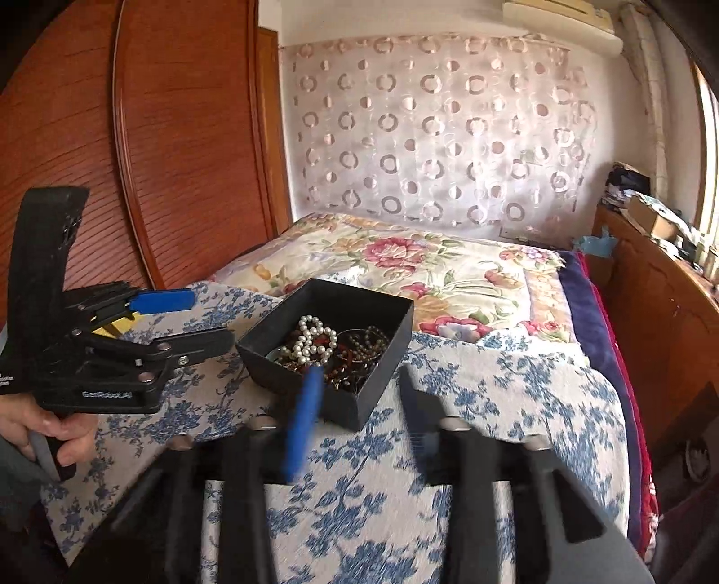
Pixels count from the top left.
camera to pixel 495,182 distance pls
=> 1.643 m
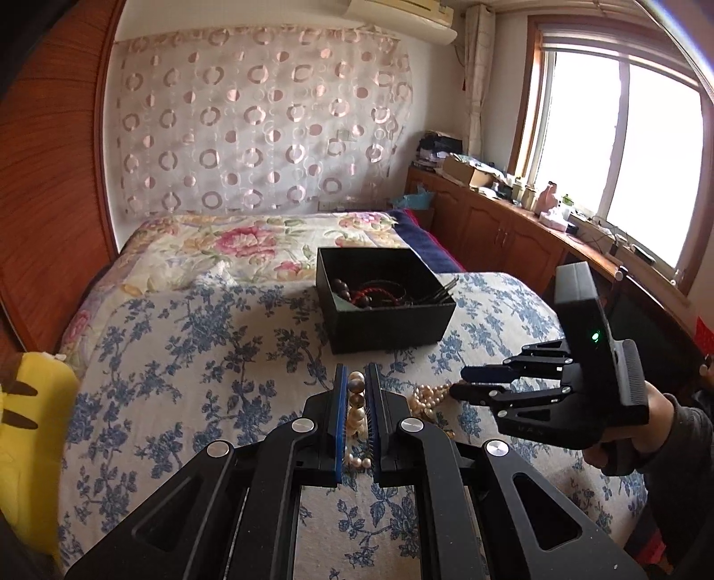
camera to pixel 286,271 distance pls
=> 0.898 m
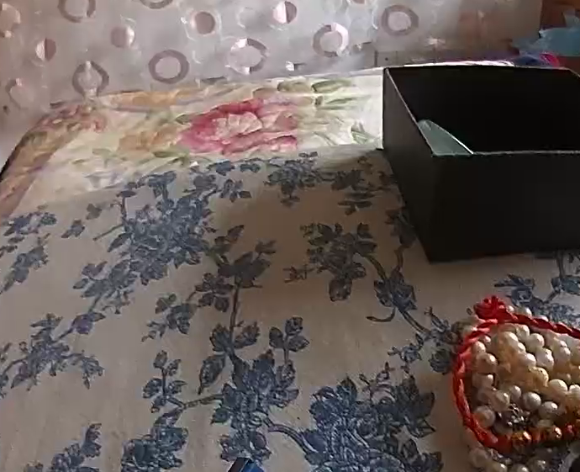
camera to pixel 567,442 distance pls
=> 0.136 m
